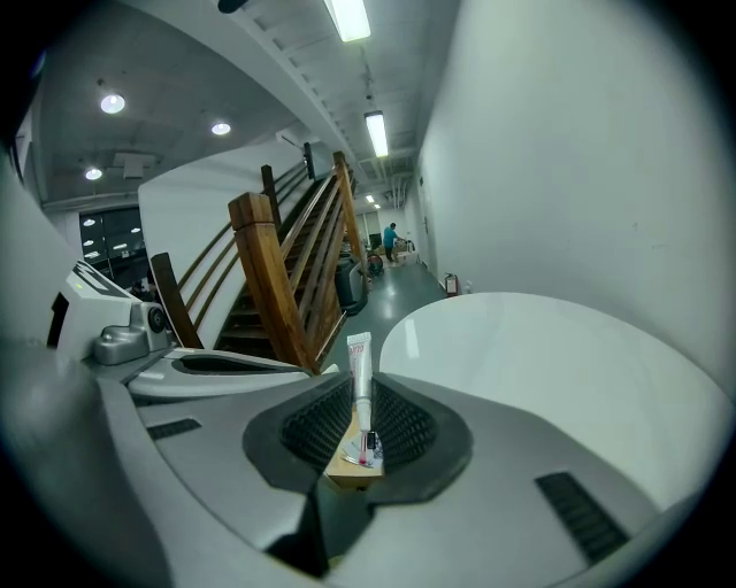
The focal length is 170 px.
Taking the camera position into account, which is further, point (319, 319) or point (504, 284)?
point (319, 319)

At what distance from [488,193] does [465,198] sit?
38.3 cm

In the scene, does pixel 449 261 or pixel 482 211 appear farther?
pixel 449 261

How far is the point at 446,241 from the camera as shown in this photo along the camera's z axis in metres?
1.953

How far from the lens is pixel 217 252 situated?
5.821 ft

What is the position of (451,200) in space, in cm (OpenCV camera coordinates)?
(83.8, -90.7, 150.5)

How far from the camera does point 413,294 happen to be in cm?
267.4

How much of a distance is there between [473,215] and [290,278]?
4.515 feet

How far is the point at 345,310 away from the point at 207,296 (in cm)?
170.5

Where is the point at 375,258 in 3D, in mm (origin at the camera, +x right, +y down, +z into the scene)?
(211, -774, 4000)

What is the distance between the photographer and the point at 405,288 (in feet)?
9.756

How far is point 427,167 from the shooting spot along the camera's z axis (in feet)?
6.761

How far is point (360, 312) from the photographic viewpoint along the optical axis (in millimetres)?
2389

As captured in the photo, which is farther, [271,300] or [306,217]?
[306,217]

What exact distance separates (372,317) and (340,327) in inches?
16.86

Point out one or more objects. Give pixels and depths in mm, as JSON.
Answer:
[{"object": "tube", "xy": [360, 370], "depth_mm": 108}]

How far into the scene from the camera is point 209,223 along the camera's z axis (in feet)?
5.420

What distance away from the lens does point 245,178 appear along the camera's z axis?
2147 millimetres
